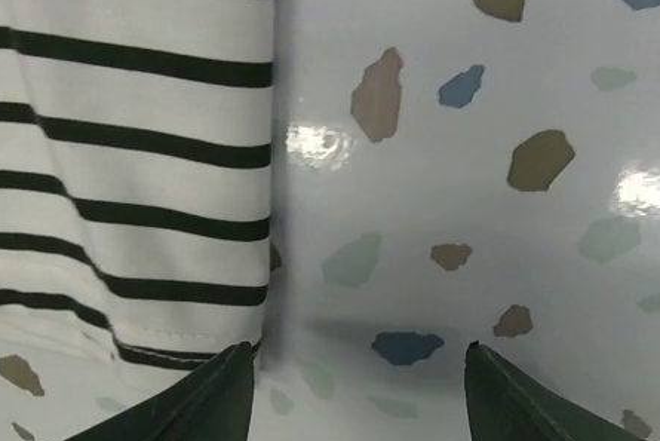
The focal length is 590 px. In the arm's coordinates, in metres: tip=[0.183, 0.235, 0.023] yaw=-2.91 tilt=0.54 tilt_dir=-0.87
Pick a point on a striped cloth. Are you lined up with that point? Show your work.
Striped cloth: at (76, 72)
Going straight down, the gripper lands at: (372, 333)
Error right in the picture ~ -0.069 m
Error up in the picture ~ 0.069 m
Picture right, in the arm's axes = (cos(yaw), sin(yaw)) = (cos(-2.91), sin(-2.91)) = (-0.973, -0.230)
Picture up, in the arm's axes = (-sin(yaw), cos(yaw)) = (0.230, -0.973)
Move = error right * picture right + error up * picture up = -0.069 * (-0.973, -0.230) + 0.069 * (0.230, -0.973) = (0.083, -0.051) m
New position = tip + move = (0.183, 0.235) + (0.083, -0.051) = (0.266, 0.184) m
Length of the move = sqrt(0.083**2 + (-0.051)**2) = 0.097 m
Lined up (within 0.02 m)? 0.097 >= 0.02, so no
